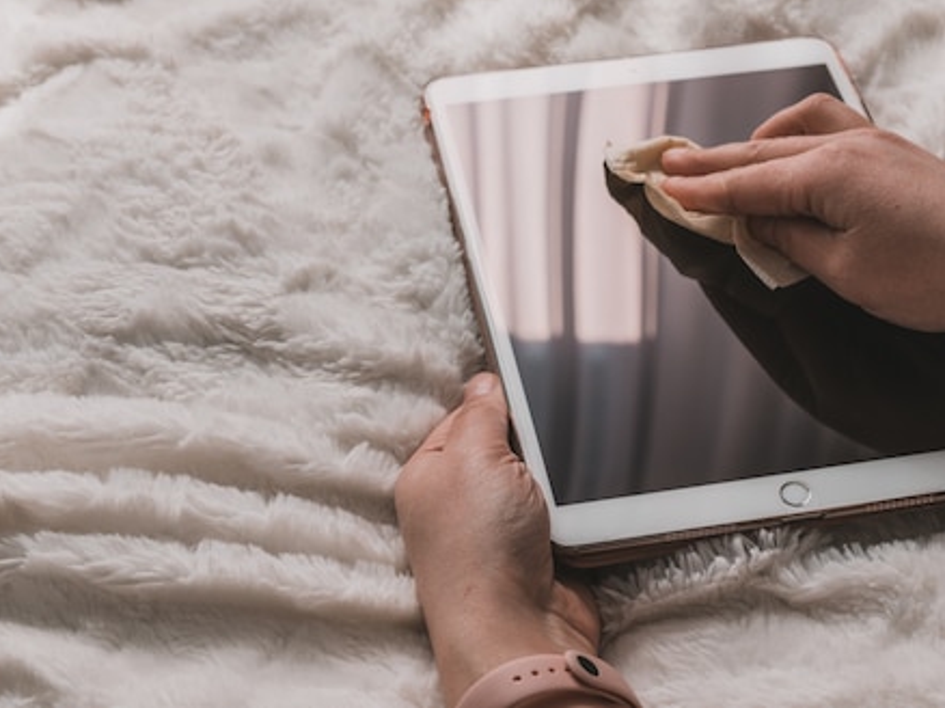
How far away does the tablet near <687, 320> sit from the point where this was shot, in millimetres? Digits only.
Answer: 873
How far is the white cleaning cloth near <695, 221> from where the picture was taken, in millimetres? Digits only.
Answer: 890
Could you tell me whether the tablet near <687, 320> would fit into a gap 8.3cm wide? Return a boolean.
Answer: False
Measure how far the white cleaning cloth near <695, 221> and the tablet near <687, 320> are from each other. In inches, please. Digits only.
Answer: 1.7
